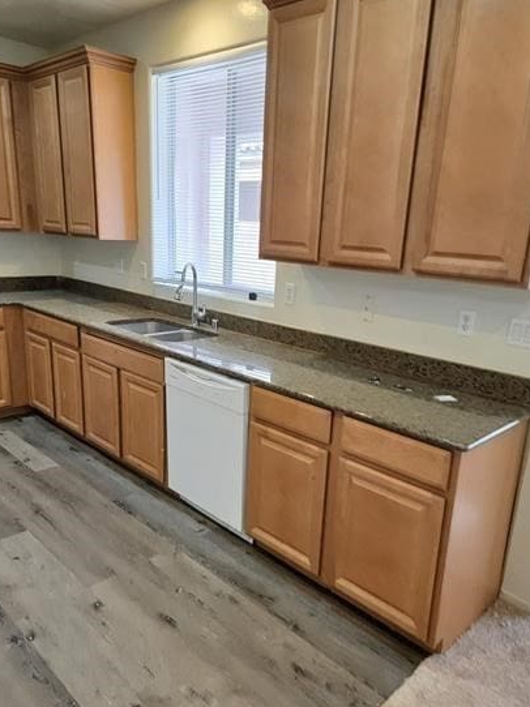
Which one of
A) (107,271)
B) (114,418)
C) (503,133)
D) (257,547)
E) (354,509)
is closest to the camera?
(503,133)

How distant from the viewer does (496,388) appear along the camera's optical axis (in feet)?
6.77

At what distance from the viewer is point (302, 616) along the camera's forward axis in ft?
6.81

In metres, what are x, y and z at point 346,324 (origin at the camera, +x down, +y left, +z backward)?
(-0.14, -0.40, -2.56)

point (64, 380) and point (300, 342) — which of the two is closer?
point (300, 342)

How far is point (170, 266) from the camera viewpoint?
362 centimetres

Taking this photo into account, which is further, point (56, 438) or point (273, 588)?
point (56, 438)

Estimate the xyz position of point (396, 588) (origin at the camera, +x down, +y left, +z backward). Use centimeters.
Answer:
(86, -48, -188)

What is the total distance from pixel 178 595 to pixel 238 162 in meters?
2.30

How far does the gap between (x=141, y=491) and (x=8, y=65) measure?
316 cm

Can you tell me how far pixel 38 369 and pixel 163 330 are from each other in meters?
1.14

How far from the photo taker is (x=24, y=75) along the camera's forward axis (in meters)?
3.83

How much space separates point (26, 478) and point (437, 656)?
2.40 metres

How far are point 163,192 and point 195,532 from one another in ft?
7.26

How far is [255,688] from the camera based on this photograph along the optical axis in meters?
1.74

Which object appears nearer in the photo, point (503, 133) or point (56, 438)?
point (503, 133)

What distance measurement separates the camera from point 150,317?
3475mm

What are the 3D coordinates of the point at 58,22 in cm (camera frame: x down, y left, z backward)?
(-228, 142, -363)

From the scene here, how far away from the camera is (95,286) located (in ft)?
13.8

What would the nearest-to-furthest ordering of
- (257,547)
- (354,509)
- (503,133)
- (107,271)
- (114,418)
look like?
(503,133), (354,509), (257,547), (114,418), (107,271)

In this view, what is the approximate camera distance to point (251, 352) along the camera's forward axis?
8.71 ft

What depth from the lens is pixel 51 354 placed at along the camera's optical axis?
365 cm

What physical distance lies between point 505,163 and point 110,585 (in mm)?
2220
